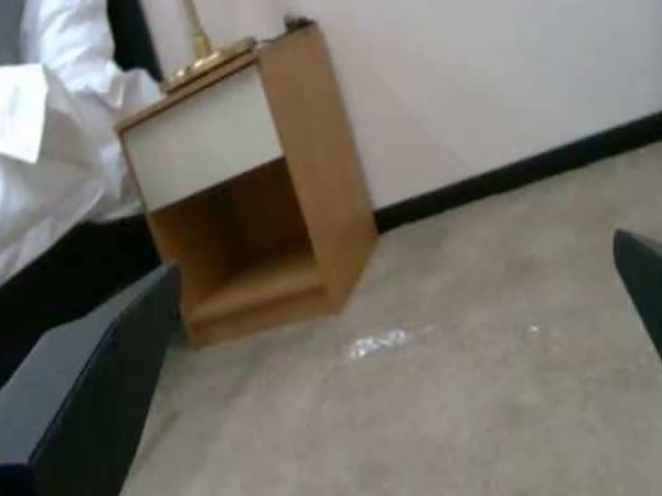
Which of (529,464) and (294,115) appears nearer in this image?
(529,464)

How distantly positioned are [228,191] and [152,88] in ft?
0.932

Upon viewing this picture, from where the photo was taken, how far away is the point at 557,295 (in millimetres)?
846

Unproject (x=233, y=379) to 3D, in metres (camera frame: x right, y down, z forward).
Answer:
(-0.194, 0.196, 1.113)

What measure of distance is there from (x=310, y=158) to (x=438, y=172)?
347 mm

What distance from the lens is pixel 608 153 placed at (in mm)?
1160

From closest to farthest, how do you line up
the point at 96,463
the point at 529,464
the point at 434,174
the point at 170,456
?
the point at 96,463 < the point at 529,464 < the point at 170,456 < the point at 434,174

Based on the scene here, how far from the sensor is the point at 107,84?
1316 mm

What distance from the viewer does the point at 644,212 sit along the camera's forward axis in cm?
92.5

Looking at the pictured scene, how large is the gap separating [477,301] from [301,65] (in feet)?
1.776

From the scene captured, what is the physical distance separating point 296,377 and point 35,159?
0.535m

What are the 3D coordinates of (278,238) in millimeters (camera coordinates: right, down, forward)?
(-139, -21, 1477)

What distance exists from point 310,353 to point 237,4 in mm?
718

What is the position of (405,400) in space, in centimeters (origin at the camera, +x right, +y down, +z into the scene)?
(11.1, 16.9, 81.3)

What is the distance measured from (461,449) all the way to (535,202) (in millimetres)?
605

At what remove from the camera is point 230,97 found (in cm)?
106.7

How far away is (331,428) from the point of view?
0.841m

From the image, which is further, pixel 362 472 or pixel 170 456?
pixel 170 456

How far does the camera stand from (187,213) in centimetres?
133.9

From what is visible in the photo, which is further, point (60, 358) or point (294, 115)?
point (294, 115)

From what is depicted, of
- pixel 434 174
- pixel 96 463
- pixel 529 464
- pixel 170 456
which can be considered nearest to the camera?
pixel 96 463

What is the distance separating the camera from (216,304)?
1.299 metres

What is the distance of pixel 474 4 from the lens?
3.823 ft
